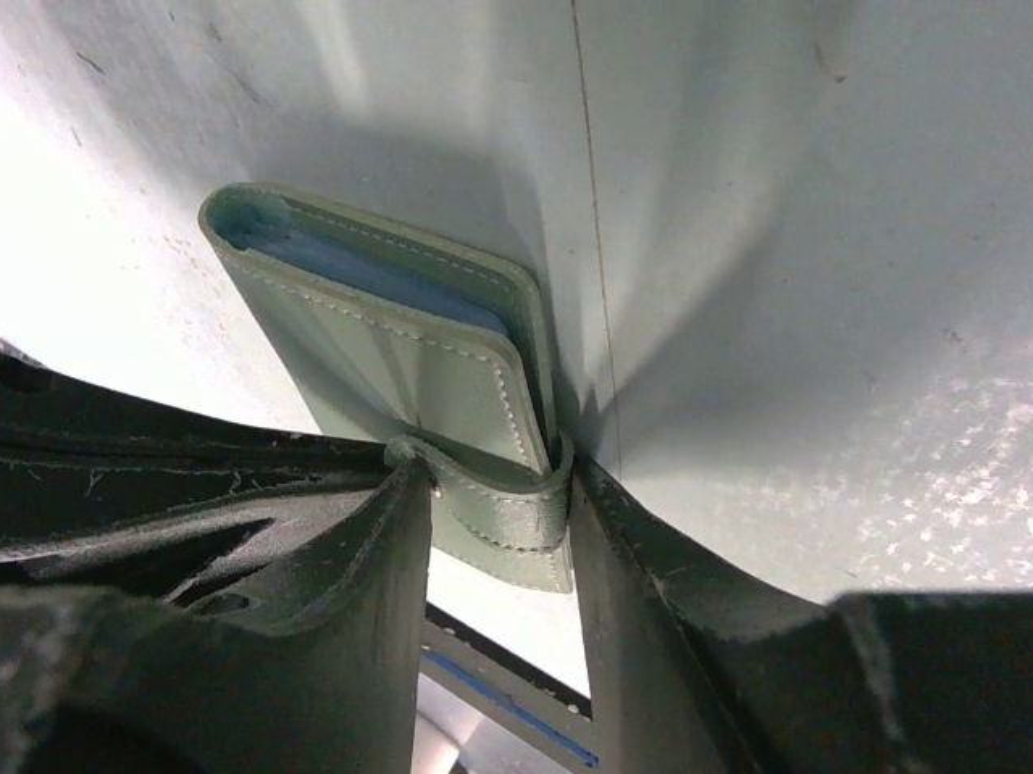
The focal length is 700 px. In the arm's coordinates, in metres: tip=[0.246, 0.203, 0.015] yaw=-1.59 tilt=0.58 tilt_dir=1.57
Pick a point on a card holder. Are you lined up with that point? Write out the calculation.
Card holder: at (401, 318)
Going straight down, the gripper lands at: (502, 469)
Gap right in the image ~ -0.013 m
Gap up in the image ~ 0.047 m
Image right, in the arm's axes = (cos(yaw), sin(yaw)) = (cos(-1.59), sin(-1.59)) = (-0.019, -1.000)
Image up, in the arm's axes = (-sin(yaw), cos(yaw)) = (1.000, -0.019)
Move = gap right * image right + gap up * image up = -0.013 * (-0.019, -1.000) + 0.047 * (1.000, -0.019) = (0.047, 0.012) m
Goal = tip + move = (0.246, 0.203) + (0.047, 0.012) = (0.293, 0.215) m
Distance to move = sqrt(0.047**2 + 0.012**2) = 0.049 m
Lined up (within 0.02 m)? 0.049 >= 0.02, so no
